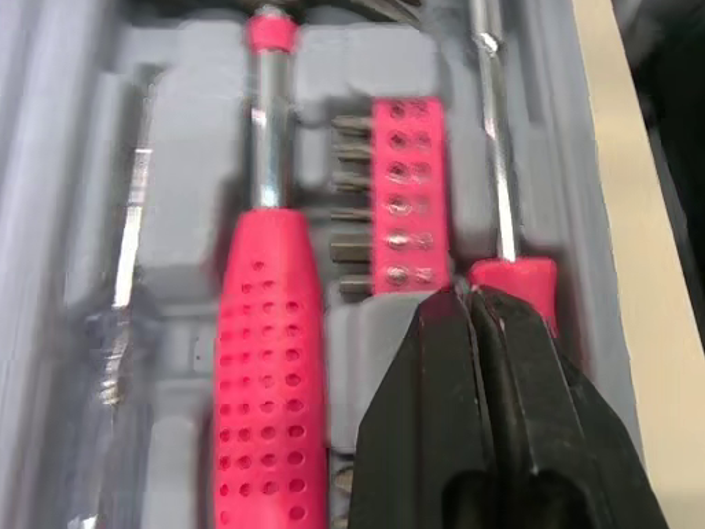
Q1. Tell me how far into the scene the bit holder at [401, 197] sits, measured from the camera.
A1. 118 millimetres, roughly.

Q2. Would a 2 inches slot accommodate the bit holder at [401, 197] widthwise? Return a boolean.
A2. true

